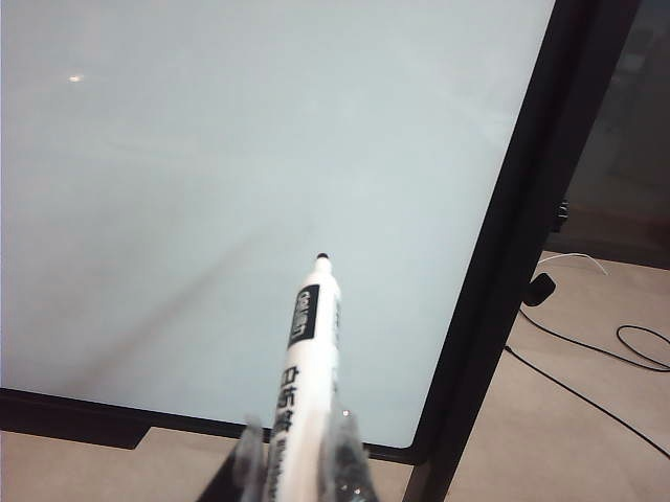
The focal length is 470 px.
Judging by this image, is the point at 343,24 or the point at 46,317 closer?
the point at 343,24

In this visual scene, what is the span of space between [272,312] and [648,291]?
258.1cm

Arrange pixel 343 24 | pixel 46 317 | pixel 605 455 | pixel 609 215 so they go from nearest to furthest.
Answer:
pixel 343 24 → pixel 46 317 → pixel 605 455 → pixel 609 215

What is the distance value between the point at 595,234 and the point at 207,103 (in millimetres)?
2688

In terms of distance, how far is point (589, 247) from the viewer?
101.76 inches

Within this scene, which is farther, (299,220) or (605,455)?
(605,455)

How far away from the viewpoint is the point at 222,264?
31.6 centimetres

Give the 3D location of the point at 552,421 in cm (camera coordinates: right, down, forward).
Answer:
(63.1, 51.6, 143.1)

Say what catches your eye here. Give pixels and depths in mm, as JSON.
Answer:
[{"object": "slim white pen", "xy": [304, 377], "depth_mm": 115}]

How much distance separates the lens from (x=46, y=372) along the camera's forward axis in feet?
1.183

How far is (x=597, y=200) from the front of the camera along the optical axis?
2.456 meters

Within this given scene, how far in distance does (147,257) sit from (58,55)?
127 millimetres

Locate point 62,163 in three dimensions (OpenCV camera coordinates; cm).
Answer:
(-16.9, -5.2, 29.0)

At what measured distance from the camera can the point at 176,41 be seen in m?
0.257

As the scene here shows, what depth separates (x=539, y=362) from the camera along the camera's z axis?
169.1 cm

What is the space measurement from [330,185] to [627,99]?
2440 millimetres

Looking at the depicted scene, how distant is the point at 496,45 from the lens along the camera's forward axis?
0.833ft

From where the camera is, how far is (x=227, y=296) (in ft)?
1.071
